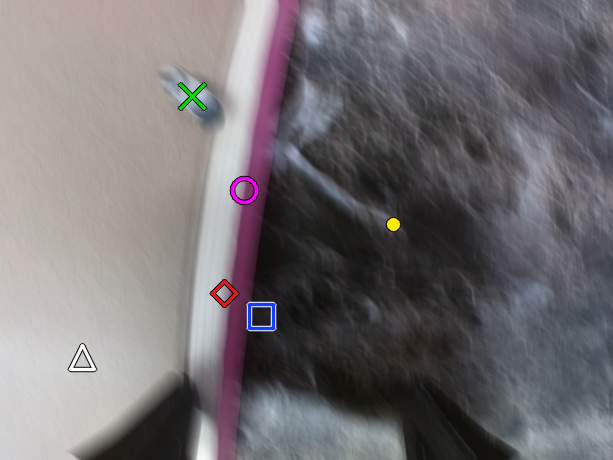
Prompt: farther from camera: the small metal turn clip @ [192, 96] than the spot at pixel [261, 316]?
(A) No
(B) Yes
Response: (A)

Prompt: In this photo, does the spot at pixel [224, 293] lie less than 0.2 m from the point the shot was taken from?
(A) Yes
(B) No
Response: (A)

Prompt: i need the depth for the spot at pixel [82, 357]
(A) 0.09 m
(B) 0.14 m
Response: (A)

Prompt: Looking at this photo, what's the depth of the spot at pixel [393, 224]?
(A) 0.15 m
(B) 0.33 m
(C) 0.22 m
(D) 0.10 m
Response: (D)

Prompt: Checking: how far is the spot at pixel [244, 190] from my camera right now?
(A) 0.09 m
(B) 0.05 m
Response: (A)

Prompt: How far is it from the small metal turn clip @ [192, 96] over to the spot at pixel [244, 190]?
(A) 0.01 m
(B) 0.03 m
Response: (B)

